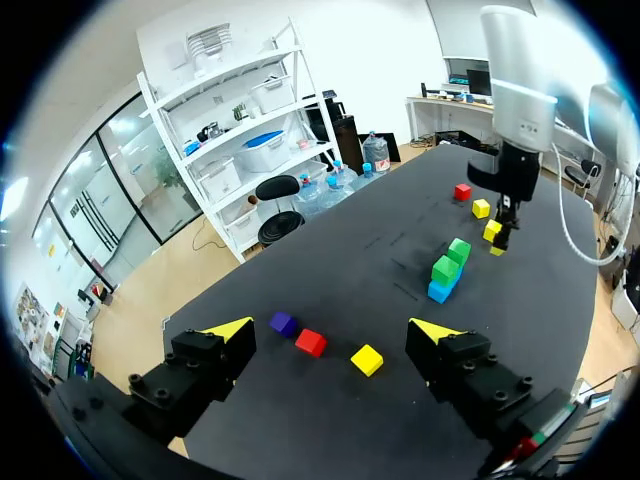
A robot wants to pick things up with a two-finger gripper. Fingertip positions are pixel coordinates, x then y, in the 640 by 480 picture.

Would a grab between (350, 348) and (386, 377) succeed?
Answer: Yes

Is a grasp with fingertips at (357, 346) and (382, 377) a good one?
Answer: Yes

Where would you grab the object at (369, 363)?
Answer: [[354, 375], [381, 349]]

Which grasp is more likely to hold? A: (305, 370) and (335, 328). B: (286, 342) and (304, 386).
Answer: A

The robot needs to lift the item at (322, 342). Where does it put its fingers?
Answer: [[303, 325], [323, 368]]

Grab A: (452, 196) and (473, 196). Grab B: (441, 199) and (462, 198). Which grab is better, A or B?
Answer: A

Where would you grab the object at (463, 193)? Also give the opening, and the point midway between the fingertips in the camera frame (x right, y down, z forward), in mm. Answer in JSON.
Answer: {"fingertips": [[450, 193], [473, 197]], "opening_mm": 63, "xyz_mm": [332, -123, 444]}

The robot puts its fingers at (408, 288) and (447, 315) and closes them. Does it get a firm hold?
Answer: No

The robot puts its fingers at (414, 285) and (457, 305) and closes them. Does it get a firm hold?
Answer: No

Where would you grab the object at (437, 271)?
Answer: [[431, 260], [468, 280]]

